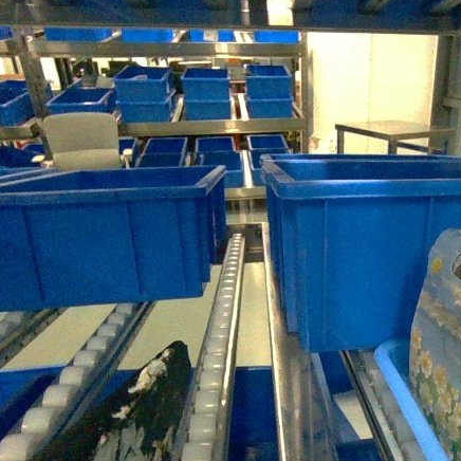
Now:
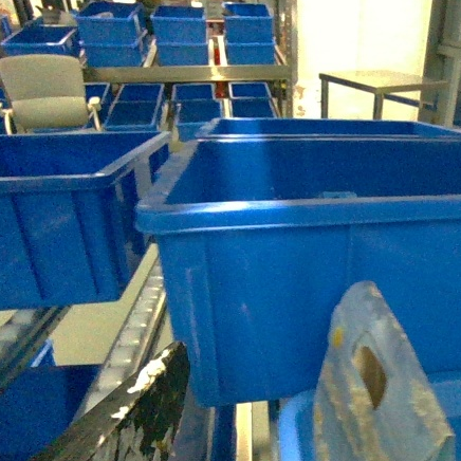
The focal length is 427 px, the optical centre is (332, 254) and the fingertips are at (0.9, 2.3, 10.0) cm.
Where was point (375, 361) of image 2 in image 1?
out of view
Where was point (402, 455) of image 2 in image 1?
out of view
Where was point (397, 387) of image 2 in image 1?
out of view
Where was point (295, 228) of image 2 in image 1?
[393, 199]
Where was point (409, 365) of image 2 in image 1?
out of view
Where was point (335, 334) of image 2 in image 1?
[434, 264]
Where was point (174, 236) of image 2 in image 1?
[304, 203]
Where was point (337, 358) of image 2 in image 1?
[439, 279]
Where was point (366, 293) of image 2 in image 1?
[456, 233]
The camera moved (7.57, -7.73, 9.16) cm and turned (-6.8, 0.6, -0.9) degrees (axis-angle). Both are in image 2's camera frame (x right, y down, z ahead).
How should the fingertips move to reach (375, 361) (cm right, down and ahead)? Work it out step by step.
Same point in image 1: out of view, so can't triangulate
Depth by eye ≈ 20.1 cm
Right of the camera = (x − centre x) × depth ÷ focal length = (375 − 332) × 20.1 ÷ 427 = 2.0 cm
Down from the camera = (y − centre y) × depth ÷ focal length = (361 − 254) × 20.1 ÷ 427 = 5.0 cm
Offset = (right, down, depth) − fingertips = (2.0, 5.0, 20.1) − (0.9, 2.3, 10.0) = (1.1, 2.7, 10.1) cm
Between the fingers? no
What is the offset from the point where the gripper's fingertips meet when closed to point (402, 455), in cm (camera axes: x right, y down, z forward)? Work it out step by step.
Same point in image 1: out of view, so can't triangulate
Depth by eye ≈ 15.9 cm
Right of the camera = (x − centre x) × depth ÷ focal length = (402 − 332) × 15.9 ÷ 427 = 2.6 cm
Down from the camera = (y − centre y) × depth ÷ focal length = (455 − 254) × 15.9 ÷ 427 = 7.5 cm
Offset = (right, down, depth) − fingertips = (2.6, 7.5, 15.9) − (0.9, 2.3, 10.0) = (1.7, 5.2, 5.9) cm
Between the fingers? no
